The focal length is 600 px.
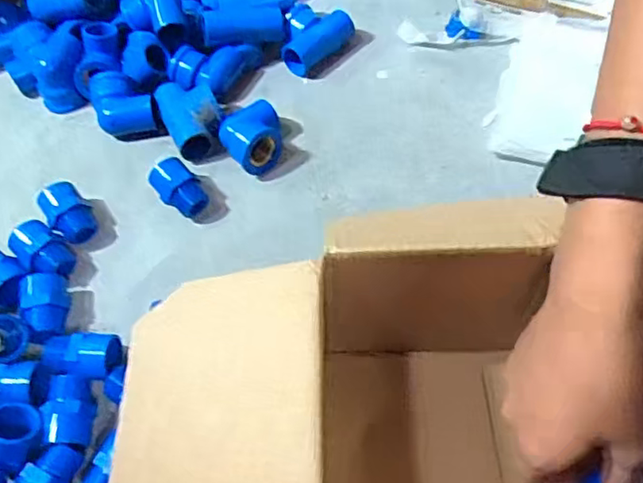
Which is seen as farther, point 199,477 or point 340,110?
point 340,110

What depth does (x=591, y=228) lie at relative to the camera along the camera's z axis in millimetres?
259

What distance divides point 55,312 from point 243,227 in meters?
0.151

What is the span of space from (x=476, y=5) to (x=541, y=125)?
171 mm

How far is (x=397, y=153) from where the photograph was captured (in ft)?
1.705

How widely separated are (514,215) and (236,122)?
253 mm

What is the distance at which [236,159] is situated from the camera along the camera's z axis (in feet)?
1.634

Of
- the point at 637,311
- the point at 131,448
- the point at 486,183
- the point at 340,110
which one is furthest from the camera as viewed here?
the point at 340,110

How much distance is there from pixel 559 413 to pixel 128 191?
14.81 inches

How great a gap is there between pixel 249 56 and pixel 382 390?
0.341m

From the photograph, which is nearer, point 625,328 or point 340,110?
point 625,328

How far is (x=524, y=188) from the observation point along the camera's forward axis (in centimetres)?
47.5

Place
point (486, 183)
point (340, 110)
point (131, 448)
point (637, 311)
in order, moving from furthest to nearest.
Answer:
point (340, 110) > point (486, 183) > point (131, 448) > point (637, 311)

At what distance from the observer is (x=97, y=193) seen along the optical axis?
50.0 cm

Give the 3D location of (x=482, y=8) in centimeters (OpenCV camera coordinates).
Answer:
(15.9, -23.1, 59.1)

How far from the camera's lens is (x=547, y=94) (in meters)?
0.520

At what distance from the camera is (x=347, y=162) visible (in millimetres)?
515

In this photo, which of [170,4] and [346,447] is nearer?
[346,447]

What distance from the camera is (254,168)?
1.640 ft

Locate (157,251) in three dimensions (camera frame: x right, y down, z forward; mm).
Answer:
(-129, 8, 469)

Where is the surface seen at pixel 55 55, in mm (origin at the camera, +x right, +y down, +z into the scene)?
(-242, -169, 541)

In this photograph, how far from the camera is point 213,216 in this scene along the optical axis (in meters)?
0.484

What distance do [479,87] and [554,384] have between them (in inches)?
13.53
